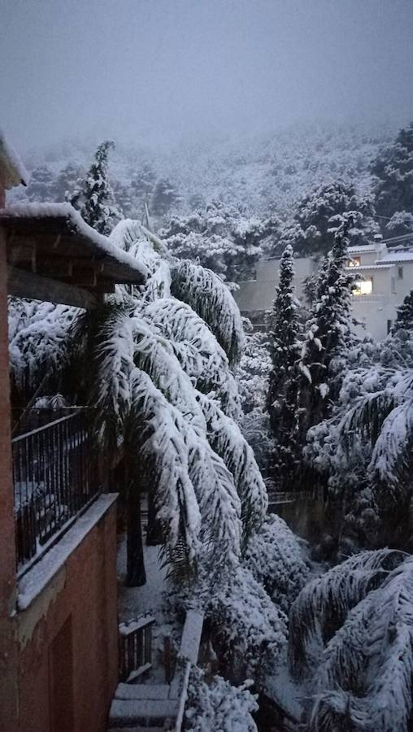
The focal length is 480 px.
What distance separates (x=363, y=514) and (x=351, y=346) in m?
5.74

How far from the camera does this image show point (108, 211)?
47.4ft

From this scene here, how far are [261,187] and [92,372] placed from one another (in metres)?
37.2

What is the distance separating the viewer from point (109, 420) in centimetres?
401

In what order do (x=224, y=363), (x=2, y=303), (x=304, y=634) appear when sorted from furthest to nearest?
(x=224, y=363) → (x=304, y=634) → (x=2, y=303)

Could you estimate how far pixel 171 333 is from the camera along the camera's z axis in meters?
6.19

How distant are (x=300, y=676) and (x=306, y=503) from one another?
9217mm

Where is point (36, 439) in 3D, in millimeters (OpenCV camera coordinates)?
(-1177, 509, 3324)

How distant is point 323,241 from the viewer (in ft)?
81.9

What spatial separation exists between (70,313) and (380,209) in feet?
90.6

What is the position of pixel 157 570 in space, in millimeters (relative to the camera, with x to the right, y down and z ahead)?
(-851, 3537, 8320)

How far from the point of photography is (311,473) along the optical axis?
15.1 metres

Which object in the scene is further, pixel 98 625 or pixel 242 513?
pixel 242 513

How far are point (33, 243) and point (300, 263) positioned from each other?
23.3 meters

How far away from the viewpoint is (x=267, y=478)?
15.5m

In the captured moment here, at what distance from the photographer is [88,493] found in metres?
4.33

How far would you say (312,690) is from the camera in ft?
18.9

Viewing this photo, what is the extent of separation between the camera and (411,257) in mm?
21938

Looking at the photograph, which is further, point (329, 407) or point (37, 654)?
point (329, 407)

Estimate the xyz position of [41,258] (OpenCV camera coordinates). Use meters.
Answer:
(-1.15, -0.75, 3.33)

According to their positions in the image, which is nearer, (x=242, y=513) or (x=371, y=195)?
(x=242, y=513)

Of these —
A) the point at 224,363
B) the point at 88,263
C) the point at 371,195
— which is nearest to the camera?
the point at 88,263

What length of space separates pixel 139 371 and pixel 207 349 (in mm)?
1886
